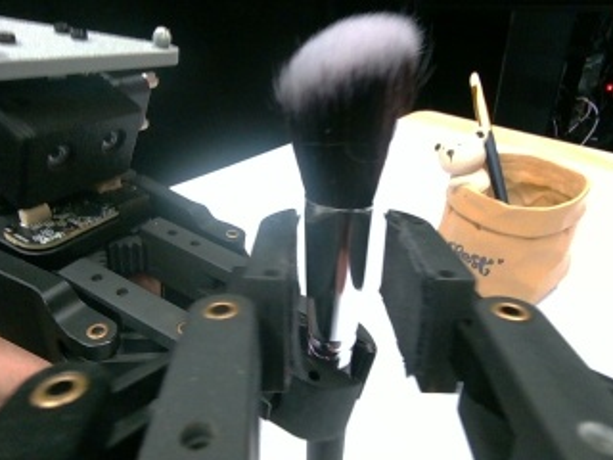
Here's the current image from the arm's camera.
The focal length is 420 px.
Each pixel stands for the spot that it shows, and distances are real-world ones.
**What is the distance between the point at 33,181 and the point at 587,328, measured point to point? Answer in a sentence.**
The direct distance between the point at 33,181 and the point at 587,328 works out to 28.4 cm.

**Which one is closer to the lens, the makeup brush at pixel 336,192 or the point at 567,31, in this image? Answer in a sentence.**
Between the makeup brush at pixel 336,192 and the point at 567,31, the lens is nearest to the makeup brush at pixel 336,192.

**What depth would a depth sensor at the camera report for the point at 27,240? Answer in a sentence.**
The depth of the point at 27,240 is 12.3 cm.

**Give me the depth of the point at 33,181. Answer in a sentence.**
From the viewpoint of this photo, the point at 33,181 is 12.0 cm away.

**Depth estimate for the point at 533,219, please. Answer in a sentence.**
As far as I can tell, the point at 533,219 is 22.3 cm from the camera.

**How far away from the viewer does the point at 587,328 sit? Answer in a sentence.**
Along the camera's viewing axis, the point at 587,328 is 24.4 cm out.

**Estimate how far from the lens the point at 278,263 is. Answer in a sentence.**
From where the picture was taken, the point at 278,263 is about 7.6 cm away.

**How much is the distance from the makeup brush at pixel 336,192 to the point at 71,357? Answer in a sentence.**
Going straight from the makeup brush at pixel 336,192 to the point at 71,357 covers 8.6 cm.

